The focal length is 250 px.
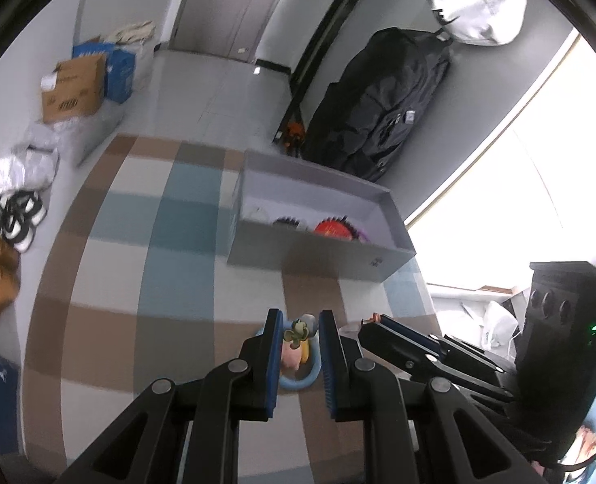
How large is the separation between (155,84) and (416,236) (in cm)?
162.4

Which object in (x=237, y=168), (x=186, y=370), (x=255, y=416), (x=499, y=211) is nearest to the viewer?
(x=255, y=416)

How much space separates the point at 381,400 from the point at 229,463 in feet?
0.147

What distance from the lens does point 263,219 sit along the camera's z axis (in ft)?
0.859

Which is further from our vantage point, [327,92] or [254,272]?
[327,92]

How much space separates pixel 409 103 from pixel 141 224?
49.6 cm

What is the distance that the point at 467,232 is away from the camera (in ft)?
1.855

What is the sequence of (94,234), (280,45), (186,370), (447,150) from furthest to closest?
1. (280,45)
2. (447,150)
3. (94,234)
4. (186,370)

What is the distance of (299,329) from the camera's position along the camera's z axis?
0.120m

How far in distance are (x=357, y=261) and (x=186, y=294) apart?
6.20 inches

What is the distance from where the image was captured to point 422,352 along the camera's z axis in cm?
12.0

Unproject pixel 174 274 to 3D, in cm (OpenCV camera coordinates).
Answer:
(-10.3, 2.6, 19.0)

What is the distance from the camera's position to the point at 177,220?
222 millimetres

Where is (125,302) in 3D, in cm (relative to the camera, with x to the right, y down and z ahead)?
(-13.5, 4.5, 15.7)

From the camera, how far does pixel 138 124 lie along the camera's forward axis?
0.876 metres

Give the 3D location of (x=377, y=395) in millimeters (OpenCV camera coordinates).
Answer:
(23, 44, 60)

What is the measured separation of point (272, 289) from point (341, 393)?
0.530 feet

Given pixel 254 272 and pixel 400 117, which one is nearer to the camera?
pixel 254 272

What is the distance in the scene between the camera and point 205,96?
1.218 m

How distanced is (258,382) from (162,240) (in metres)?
0.178

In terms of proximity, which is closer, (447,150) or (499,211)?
(447,150)

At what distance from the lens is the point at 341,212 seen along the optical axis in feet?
1.030

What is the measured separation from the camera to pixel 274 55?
73.40 inches
